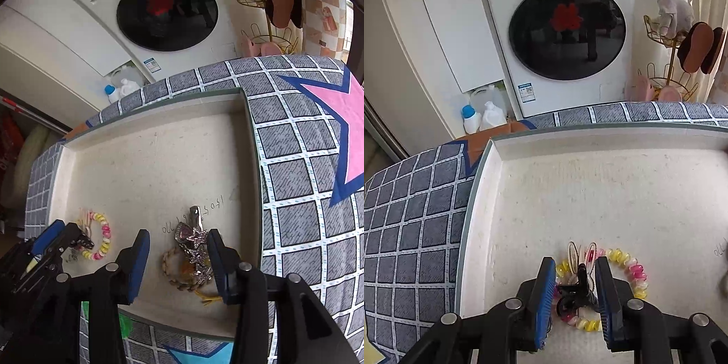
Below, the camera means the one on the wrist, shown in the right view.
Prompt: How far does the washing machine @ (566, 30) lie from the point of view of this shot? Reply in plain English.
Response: The washing machine @ (566, 30) has a depth from the camera of 73.9 cm.

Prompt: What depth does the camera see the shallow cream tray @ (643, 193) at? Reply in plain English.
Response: Along the camera's viewing axis, the shallow cream tray @ (643, 193) is 17.9 cm out.

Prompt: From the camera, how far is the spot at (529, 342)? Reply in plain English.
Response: Looking through the camera, the spot at (529, 342) is about 6.0 cm away.

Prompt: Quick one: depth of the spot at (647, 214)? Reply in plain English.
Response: In camera coordinates, the spot at (647, 214) has a depth of 16.6 cm.

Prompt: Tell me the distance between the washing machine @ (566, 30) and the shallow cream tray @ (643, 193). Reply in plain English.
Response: The Euclidean distance from the washing machine @ (566, 30) to the shallow cream tray @ (643, 193) measures 86.3 cm.

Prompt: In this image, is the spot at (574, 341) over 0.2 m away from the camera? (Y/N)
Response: N.

